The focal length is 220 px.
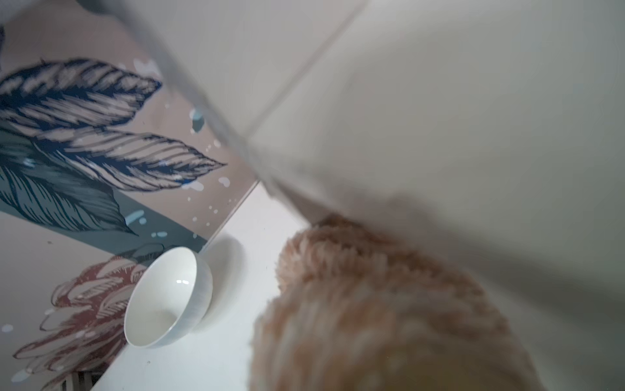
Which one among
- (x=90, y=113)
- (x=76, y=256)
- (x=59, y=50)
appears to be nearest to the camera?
(x=59, y=50)

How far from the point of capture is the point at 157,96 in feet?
1.057

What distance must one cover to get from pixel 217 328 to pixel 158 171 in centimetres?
24.4

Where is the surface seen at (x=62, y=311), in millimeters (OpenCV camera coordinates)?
(-377, 166, 330)

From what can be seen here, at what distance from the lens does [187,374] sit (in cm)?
28.5

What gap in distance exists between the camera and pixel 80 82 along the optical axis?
0.265 m

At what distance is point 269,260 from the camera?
32.9cm

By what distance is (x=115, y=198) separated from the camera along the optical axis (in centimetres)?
32.4

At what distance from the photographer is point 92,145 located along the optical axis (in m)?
0.290

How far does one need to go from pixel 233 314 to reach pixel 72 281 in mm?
250

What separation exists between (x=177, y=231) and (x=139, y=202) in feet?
0.269

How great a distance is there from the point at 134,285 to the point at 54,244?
0.127 meters

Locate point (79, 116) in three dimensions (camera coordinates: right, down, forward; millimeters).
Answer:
(-292, -90, 273)

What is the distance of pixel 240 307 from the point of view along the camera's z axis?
1.005 feet

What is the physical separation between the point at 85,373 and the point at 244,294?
0.343 metres

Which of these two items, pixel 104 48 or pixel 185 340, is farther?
pixel 185 340

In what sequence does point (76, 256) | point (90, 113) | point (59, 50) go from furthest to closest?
point (76, 256) → point (90, 113) → point (59, 50)

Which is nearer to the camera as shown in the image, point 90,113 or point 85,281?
point 90,113

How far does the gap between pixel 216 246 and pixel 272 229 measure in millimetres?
113

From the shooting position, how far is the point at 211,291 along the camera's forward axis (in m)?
0.311

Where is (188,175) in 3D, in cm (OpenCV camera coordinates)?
(-22.1, -3.0, 38.9)

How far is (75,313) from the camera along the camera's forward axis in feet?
1.119

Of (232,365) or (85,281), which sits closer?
(232,365)
